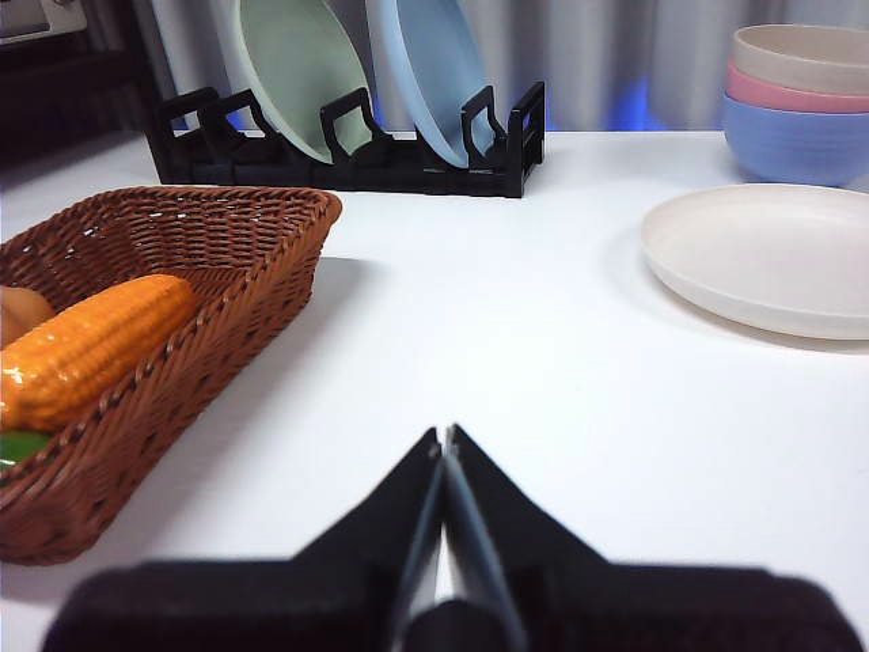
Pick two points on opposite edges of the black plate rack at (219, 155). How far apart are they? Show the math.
Physical span ≈ 41.6 cm
Edge pixels: (150, 145), (542, 140)
Apparent span = sqrt((542 - 150)^2 + (145 - 140)^2) = 392 px
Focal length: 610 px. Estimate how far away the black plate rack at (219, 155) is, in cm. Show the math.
Depth = focal length * physical span / apparent span = 610 * 41.6 / 392 = 64.7 cm
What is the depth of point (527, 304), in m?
0.40
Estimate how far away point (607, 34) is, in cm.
69.3
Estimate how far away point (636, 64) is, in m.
0.71
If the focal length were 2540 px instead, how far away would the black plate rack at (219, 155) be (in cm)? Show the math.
Depth = focal length * physical span / apparent span = 2540 * 41.6 / 392 = 269.6 cm
